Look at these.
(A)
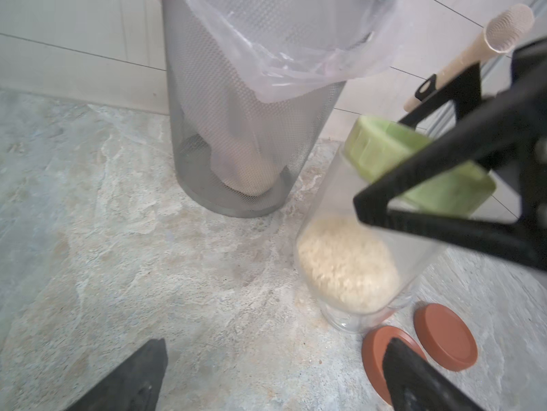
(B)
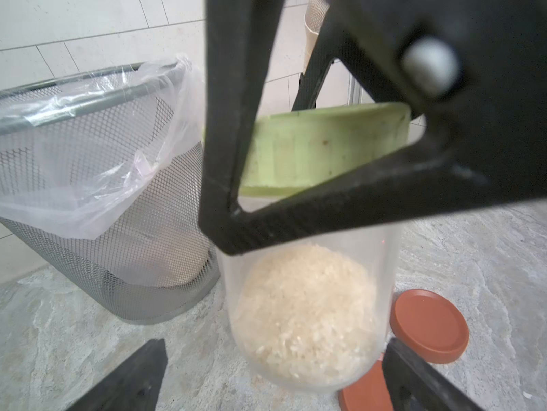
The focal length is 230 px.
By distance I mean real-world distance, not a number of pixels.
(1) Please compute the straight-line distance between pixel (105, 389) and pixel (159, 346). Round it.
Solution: 0.02 metres
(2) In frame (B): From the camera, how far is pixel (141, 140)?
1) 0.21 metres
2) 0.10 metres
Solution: 1
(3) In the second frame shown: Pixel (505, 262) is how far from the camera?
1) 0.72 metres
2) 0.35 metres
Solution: 2
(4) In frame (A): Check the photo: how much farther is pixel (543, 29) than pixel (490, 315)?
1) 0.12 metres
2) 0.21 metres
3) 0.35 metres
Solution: 2
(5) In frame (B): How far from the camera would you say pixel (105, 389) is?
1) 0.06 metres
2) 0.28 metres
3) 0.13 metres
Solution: 1
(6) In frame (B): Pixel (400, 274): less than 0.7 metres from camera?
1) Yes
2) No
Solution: 1
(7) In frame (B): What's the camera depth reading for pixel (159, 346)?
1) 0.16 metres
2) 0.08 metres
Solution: 2
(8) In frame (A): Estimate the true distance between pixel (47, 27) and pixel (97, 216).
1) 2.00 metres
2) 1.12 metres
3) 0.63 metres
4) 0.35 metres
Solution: 4
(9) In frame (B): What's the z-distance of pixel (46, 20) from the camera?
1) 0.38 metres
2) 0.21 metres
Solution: 1
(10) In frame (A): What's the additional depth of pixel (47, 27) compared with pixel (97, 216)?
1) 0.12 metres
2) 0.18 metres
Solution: 1
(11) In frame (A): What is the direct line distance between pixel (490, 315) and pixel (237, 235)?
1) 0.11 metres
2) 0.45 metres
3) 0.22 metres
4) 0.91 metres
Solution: 2
